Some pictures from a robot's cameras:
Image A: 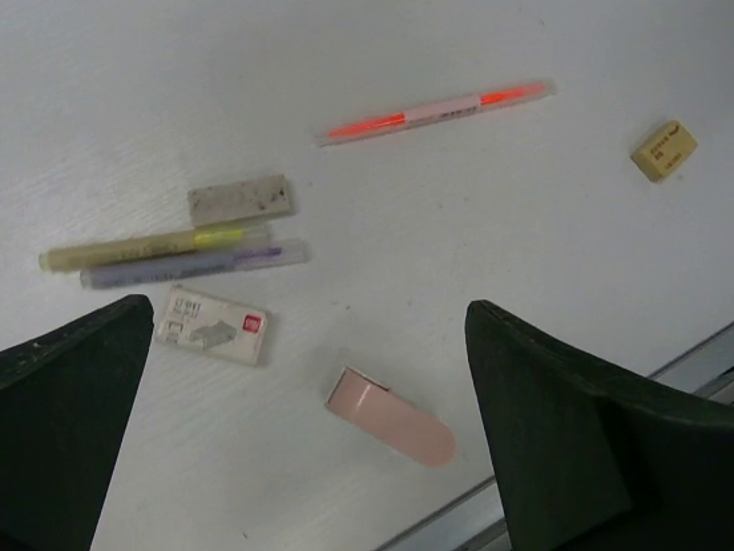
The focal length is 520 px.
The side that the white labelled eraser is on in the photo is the left.
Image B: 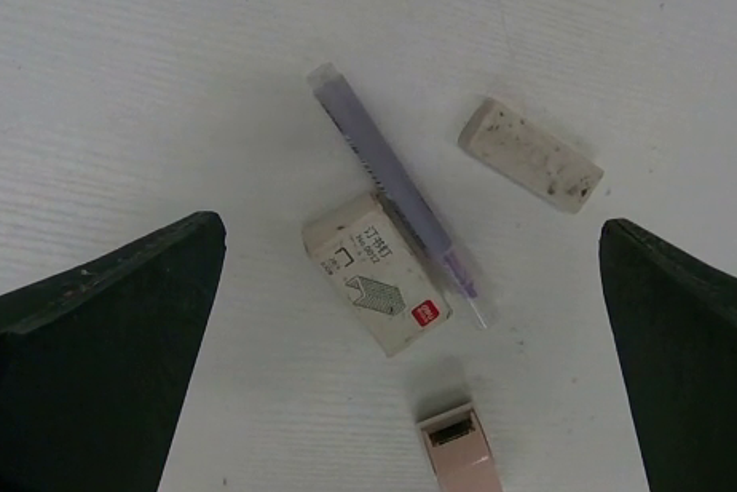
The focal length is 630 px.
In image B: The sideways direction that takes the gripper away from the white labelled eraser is left.
